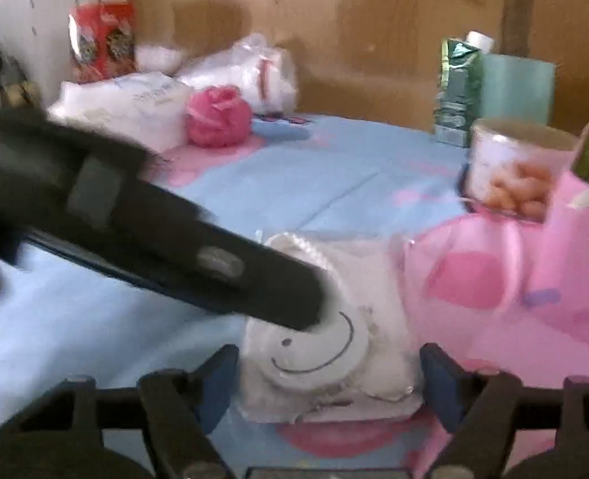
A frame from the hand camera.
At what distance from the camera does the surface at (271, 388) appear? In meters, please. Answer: 0.129 meters
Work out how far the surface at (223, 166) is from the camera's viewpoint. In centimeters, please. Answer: 36.2 centimeters
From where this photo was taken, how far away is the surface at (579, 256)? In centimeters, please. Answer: 15.1 centimeters
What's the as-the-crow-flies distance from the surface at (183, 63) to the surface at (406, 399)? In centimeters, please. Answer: 73.3 centimeters
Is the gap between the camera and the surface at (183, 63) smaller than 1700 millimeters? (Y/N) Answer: Y
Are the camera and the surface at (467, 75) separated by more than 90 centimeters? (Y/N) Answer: N
